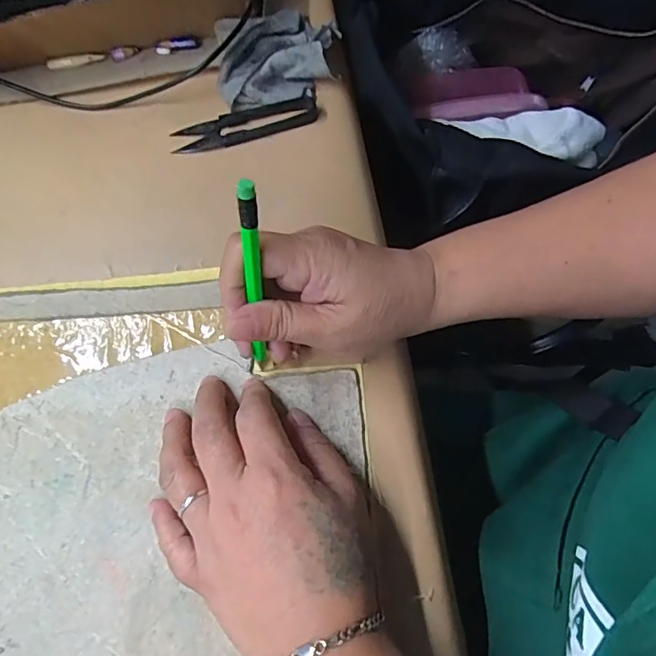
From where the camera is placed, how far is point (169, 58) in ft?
1.204

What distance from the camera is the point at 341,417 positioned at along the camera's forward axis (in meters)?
0.269

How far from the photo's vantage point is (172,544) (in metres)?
0.234

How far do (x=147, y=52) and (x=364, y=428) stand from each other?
313 mm

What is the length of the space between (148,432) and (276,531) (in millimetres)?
104

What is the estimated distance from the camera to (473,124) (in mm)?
407

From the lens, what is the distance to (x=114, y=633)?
23.6 cm

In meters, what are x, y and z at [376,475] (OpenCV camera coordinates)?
(0.024, 0.075, 0.258)

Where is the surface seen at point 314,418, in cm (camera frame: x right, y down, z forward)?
(-0.7, 4.8, 26.9)

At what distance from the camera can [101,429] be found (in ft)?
0.891

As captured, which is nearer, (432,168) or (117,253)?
(117,253)

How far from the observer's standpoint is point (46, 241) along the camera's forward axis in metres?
0.320

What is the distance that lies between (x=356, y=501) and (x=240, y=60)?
29.6 centimetres

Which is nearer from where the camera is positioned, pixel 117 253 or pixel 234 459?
pixel 234 459

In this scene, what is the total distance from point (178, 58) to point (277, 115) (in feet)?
0.309

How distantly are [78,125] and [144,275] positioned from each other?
0.132 metres

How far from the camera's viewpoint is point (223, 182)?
12.88 inches

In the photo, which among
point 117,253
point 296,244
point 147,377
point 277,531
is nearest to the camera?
point 277,531

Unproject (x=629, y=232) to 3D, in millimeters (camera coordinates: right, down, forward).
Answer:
(146, -46, 246)

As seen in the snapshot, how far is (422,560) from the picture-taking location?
9.63 inches

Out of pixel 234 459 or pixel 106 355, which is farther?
pixel 106 355

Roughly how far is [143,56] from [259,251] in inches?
9.77

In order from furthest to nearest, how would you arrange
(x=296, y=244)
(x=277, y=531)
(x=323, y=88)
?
1. (x=323, y=88)
2. (x=296, y=244)
3. (x=277, y=531)
